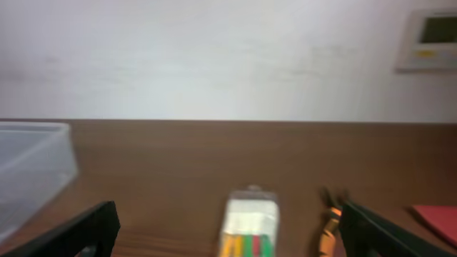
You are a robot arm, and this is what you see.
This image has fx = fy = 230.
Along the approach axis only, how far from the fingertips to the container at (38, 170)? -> Around 20.8cm forward.
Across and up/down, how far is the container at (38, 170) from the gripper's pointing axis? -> Move 27.8cm left and 12.7cm down.
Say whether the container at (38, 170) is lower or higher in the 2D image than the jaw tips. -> In the 2D image, the container at (38, 170) appears higher than the jaw tips.
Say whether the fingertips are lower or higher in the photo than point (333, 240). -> In the photo, the fingertips appear higher than point (333, 240).
